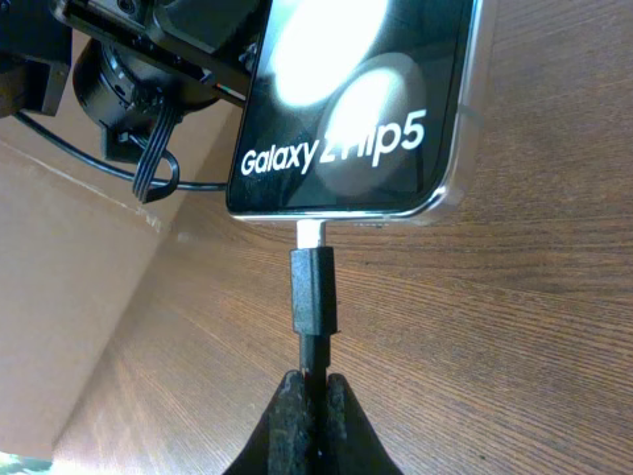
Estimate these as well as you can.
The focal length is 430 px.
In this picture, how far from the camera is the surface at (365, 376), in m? 0.253 metres
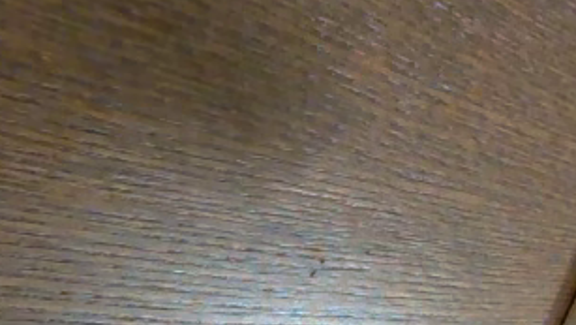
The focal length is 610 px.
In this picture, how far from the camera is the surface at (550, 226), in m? 0.151 metres
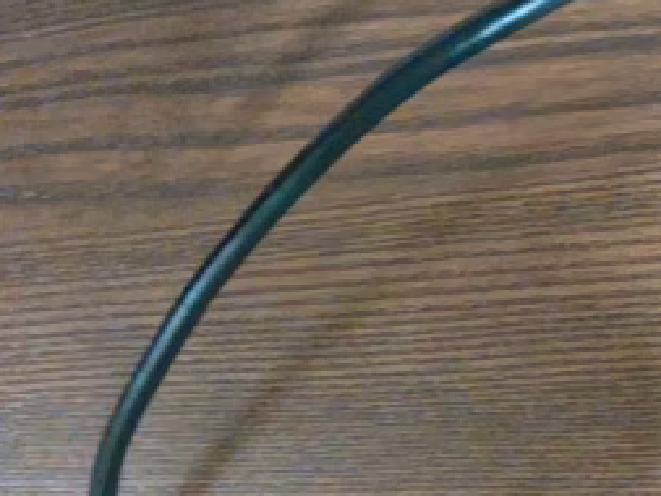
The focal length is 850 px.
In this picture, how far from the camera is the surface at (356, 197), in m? 0.167 metres
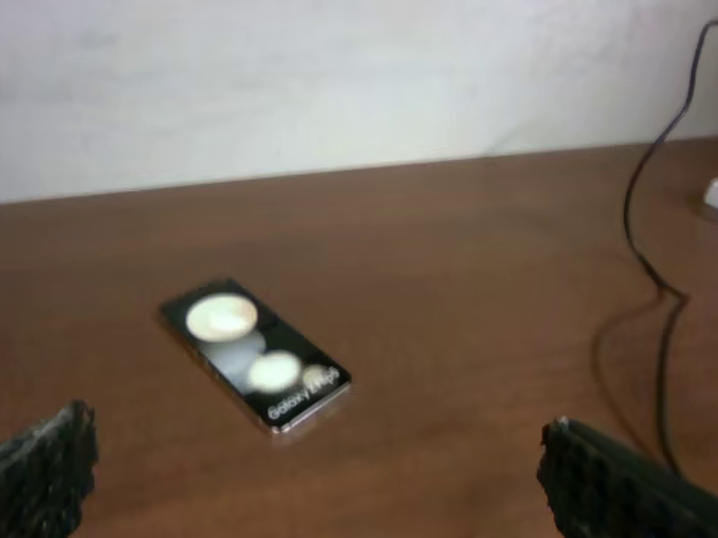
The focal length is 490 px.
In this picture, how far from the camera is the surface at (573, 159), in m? 0.732 metres
